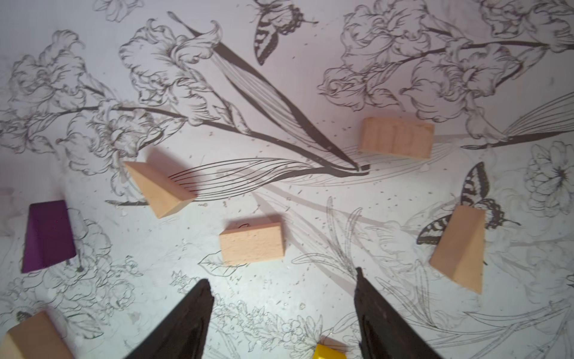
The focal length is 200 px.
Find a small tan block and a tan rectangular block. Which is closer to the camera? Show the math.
Small tan block: pixel (250, 244), depth: about 19.0 cm
Tan rectangular block: pixel (457, 259), depth: about 16.8 cm
Comparison: 16.8 < 19.0
Closer: tan rectangular block
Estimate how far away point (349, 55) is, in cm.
19.6
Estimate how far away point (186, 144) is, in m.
0.208
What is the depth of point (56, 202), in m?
0.210
